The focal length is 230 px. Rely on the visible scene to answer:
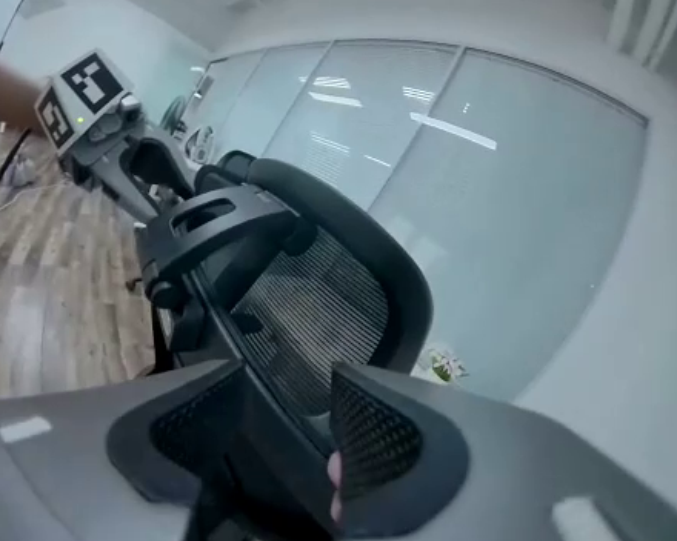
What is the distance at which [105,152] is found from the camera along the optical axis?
0.146 m

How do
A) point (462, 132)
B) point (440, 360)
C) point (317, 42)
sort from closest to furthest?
point (440, 360), point (462, 132), point (317, 42)

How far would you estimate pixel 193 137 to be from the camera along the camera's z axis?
69.30 inches

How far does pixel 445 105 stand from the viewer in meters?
1.022

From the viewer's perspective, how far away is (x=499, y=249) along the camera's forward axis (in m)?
0.903

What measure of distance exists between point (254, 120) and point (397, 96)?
4.296 feet

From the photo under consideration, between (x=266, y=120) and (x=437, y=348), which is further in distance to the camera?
(x=266, y=120)

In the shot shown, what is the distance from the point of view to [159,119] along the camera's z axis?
106.40 inches

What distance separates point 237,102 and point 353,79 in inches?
56.55

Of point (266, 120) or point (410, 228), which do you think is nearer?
point (410, 228)

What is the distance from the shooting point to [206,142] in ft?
5.961

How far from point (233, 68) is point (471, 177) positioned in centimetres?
314.1

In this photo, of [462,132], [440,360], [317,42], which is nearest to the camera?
[440,360]

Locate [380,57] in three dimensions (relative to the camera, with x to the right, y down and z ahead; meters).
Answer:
(0.344, -1.376, 1.204)

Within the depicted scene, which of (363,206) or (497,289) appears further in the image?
(363,206)

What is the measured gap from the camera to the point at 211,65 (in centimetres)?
262.1

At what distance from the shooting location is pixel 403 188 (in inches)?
43.99

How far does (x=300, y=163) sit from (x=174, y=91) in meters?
3.486

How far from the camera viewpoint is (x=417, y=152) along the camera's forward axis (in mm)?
1090

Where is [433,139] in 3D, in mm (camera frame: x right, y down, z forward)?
(492, -637, 1052)

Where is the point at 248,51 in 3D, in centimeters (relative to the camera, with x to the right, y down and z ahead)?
(-99.8, -275.0, 205.4)

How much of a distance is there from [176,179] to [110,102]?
0.391 feet

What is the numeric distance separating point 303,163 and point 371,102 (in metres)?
0.578
